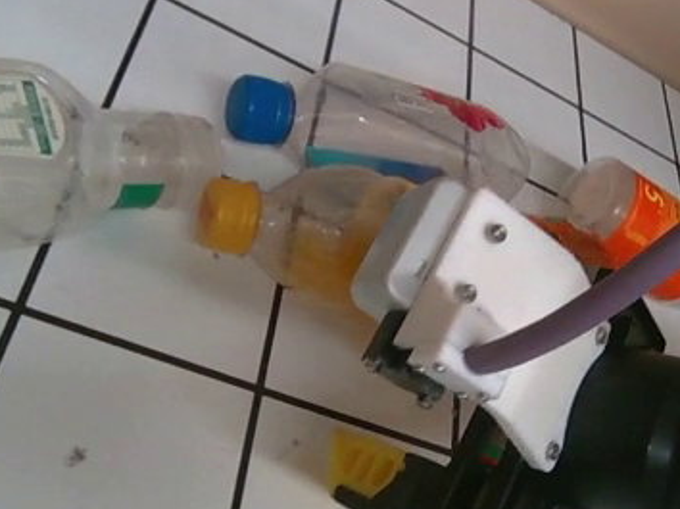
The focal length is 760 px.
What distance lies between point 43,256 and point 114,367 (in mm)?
53

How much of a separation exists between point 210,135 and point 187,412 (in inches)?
4.56

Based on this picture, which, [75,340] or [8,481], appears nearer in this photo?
[8,481]

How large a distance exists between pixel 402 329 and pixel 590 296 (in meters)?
0.06

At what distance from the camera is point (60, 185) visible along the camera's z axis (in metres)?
0.27

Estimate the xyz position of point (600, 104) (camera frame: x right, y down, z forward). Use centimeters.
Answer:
(19.9, -11.4, 57.7)

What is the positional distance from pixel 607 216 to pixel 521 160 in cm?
6.2

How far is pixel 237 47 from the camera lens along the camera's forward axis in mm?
418

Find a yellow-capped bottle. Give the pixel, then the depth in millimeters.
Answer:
(300, 229), 299 millimeters

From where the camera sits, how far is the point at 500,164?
1.297 ft

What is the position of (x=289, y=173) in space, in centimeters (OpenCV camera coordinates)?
(-2.5, -4.0, 38.9)

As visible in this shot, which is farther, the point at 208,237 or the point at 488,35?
the point at 488,35

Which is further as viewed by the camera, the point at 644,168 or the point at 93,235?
the point at 644,168

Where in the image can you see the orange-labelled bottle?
(646,229)

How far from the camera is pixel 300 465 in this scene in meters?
0.31

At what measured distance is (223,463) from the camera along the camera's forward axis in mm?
296

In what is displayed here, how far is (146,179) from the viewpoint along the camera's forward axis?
1.000 feet

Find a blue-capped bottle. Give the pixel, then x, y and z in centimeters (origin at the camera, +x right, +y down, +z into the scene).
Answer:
(375, 131), at (1.7, -5.8, 36.3)

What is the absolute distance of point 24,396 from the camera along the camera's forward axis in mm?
274

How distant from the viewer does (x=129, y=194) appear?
30.2 centimetres
